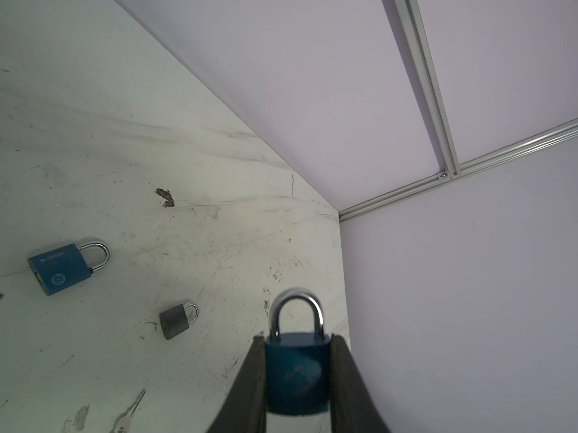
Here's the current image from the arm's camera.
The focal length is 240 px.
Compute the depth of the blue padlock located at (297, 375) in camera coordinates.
about 8 cm
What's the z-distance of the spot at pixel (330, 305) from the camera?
about 66 cm
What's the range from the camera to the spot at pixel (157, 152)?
about 39 cm
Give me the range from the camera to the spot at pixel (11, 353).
about 22 cm
